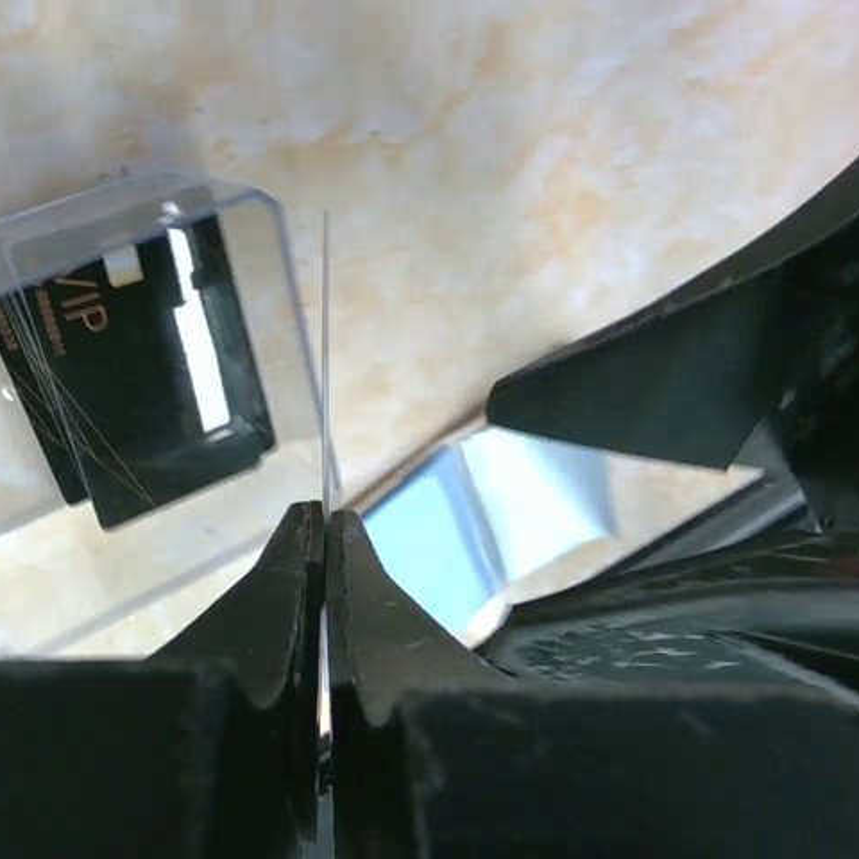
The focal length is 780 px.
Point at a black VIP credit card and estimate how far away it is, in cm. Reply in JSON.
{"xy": [122, 340], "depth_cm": 20.7}
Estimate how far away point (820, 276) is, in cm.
15.5
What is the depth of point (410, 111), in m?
0.261
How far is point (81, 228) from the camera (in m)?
0.219
